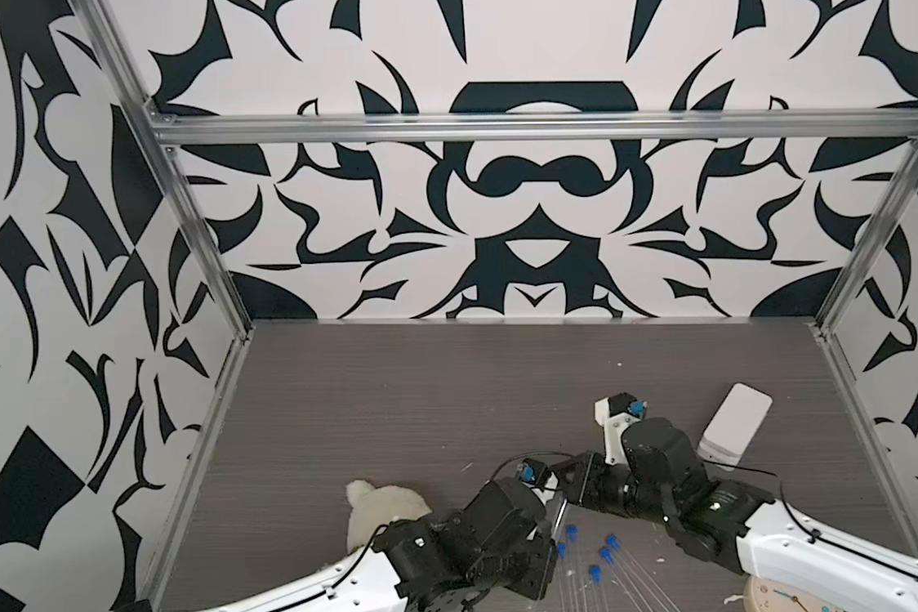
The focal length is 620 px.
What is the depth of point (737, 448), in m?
0.987
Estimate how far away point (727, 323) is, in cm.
127.6
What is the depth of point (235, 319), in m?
1.229
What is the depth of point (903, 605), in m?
0.470
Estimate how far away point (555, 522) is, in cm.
78.9
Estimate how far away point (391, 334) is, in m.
1.250
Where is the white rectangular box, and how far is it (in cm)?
(741, 413), 103.6 cm
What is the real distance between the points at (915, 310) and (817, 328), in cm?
23.9
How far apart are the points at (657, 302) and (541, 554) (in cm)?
71.3
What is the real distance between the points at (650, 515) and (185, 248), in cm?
91.2
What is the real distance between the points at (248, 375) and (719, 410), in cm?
85.6
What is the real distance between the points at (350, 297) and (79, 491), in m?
0.573
